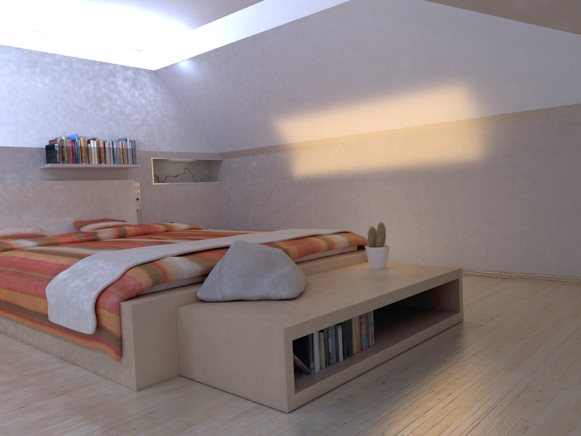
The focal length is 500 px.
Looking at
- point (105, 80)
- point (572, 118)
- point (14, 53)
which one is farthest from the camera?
point (105, 80)

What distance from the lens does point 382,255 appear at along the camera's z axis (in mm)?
2929

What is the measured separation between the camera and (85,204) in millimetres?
4904

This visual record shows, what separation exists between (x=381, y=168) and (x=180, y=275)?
9.59 ft

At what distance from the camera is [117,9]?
4.23 meters

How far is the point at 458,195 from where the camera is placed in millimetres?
4299

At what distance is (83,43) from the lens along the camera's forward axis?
16.4 feet

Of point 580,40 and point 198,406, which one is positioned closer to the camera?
point 198,406

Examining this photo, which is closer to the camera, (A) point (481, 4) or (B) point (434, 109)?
(A) point (481, 4)

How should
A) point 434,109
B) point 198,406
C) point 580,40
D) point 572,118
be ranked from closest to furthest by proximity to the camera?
point 198,406, point 580,40, point 572,118, point 434,109

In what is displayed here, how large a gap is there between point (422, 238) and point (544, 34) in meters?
1.92

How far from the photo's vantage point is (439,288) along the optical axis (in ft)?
9.59

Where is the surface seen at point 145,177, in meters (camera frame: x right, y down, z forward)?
(-1.59, -0.44, 5.51)

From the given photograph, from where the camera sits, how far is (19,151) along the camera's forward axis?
455 centimetres

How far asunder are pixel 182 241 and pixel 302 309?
147cm

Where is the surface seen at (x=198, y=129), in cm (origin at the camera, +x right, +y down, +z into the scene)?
(-110, -107, 605)

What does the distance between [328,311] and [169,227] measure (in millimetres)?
2737

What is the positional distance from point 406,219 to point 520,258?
3.42ft

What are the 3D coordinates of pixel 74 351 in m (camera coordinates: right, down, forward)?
(-1.04, 0.64, 2.42)

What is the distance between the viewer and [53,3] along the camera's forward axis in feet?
13.2

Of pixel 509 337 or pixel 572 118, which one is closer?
pixel 509 337

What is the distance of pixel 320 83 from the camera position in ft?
15.1

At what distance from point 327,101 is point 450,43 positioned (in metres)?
1.33
